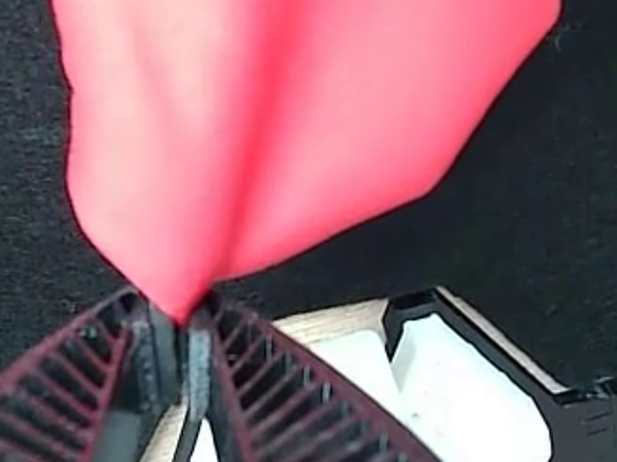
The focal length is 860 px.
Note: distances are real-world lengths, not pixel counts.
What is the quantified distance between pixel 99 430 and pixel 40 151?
12.3cm

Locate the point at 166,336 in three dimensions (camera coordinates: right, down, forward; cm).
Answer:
(-2.1, 1.6, 12.9)

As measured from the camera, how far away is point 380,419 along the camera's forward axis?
0.105 m

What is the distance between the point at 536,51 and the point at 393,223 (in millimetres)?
57

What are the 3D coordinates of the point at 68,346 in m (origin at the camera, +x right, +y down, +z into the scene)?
(-0.033, 0.016, 0.117)

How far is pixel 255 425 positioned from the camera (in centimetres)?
10.5

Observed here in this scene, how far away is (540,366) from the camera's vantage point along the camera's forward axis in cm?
25.7

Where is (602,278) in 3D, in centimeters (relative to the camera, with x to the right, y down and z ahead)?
(8.1, 1.3, 24.3)

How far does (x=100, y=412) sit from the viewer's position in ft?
0.341

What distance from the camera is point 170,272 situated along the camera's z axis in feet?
0.421

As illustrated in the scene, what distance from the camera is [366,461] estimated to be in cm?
9.8

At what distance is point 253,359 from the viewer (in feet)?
0.389

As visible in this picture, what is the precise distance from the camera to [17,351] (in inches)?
9.17

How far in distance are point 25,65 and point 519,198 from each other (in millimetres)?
130

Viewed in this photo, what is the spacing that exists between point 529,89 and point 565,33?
0.62 inches

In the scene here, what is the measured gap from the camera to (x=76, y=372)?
11.1cm

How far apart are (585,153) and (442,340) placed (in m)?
0.063

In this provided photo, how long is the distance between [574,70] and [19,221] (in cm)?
14.5
